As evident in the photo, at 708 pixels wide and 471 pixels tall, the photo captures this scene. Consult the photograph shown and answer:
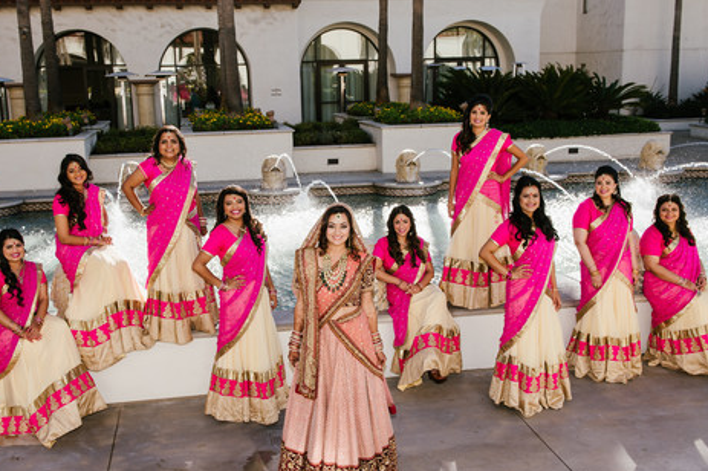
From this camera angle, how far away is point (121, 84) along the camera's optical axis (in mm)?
26918

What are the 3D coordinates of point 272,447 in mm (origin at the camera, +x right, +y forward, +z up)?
(-556, 5093, -1451)

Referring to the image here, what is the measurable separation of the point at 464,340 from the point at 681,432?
1787mm

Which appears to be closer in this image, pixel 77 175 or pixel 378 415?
pixel 378 415

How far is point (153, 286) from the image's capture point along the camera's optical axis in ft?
18.8

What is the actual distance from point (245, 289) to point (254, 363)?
54cm

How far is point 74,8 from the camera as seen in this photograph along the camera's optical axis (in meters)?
23.5

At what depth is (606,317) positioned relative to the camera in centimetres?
600

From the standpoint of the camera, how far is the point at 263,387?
5.34 meters

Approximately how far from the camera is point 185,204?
572 centimetres

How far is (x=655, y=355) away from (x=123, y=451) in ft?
14.3

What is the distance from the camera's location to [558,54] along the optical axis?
109 feet

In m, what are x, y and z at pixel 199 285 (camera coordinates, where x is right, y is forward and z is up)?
(-1.22, 5.83, -0.39)

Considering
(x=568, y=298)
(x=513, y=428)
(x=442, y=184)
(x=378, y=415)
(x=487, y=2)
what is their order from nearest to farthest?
(x=378, y=415)
(x=513, y=428)
(x=568, y=298)
(x=442, y=184)
(x=487, y=2)

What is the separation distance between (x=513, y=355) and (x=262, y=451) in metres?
1.96

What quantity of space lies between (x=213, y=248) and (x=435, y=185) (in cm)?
1008

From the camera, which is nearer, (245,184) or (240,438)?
(240,438)

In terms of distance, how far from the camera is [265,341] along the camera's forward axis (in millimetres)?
5300

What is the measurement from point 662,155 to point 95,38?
1960 centimetres

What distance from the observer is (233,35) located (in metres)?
17.1

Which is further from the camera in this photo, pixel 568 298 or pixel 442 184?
pixel 442 184

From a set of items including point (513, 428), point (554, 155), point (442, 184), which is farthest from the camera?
point (554, 155)

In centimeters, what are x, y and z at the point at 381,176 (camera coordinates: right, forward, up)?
(60, 1642, 130)
